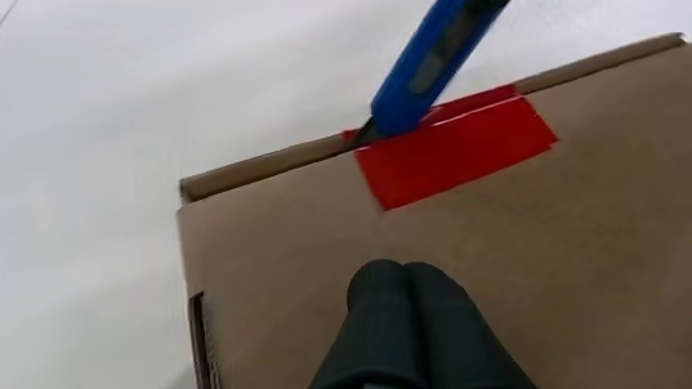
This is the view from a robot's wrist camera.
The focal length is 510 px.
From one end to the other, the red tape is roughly 5 centimeters.
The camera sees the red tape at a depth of 14 centimeters.
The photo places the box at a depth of 11 centimeters.
